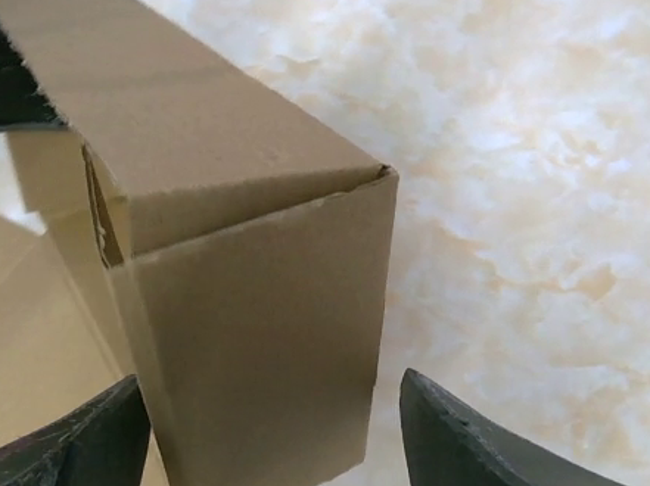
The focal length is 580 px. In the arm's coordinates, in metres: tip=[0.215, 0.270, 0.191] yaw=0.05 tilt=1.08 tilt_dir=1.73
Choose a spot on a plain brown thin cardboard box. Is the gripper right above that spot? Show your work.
Plain brown thin cardboard box: at (239, 220)
Going straight down, the gripper lands at: (275, 385)
Offset right in the picture: about 0.005 m (measured in the arm's xy plane; from this camera angle, the point appears left of the landing spot)
Offset up in the picture: about 0.024 m
Picture right, in the arm's axes = (cos(yaw), sin(yaw)) = (cos(0.05), sin(0.05)) = (0.999, 0.050)
Picture up, in the arm's axes = (-sin(yaw), cos(yaw)) = (-0.050, 0.999)
Move = offset right * picture right + offset up * picture up = 0.005 * (0.999, 0.050) + 0.024 * (-0.050, 0.999) = (0.004, 0.024) m
Target = tip + move = (0.215, 0.270) + (0.004, 0.024) = (0.219, 0.294) m
Distance to move = sqrt(0.004^2 + 0.024^2) = 0.024 m
Lined up (within 0.02 m)? 0.024 >= 0.02, so no
